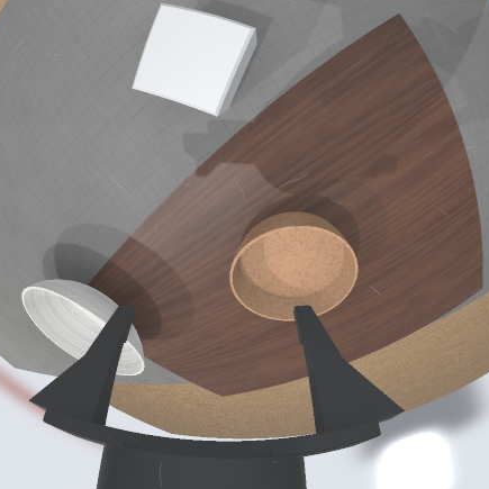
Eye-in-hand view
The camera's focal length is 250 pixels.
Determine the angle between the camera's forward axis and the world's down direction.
36 degrees
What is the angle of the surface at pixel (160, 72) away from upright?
90 degrees
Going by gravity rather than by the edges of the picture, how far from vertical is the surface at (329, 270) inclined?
90 degrees
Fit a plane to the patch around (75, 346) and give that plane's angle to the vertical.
27 degrees
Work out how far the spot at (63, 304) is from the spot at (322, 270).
312 mm
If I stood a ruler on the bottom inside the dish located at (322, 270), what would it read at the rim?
21 mm
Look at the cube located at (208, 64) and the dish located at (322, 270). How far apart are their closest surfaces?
73 mm
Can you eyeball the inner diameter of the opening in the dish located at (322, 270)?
89 mm
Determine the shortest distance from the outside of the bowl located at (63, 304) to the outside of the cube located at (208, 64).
181 mm
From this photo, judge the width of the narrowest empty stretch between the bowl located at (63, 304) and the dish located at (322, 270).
115 mm
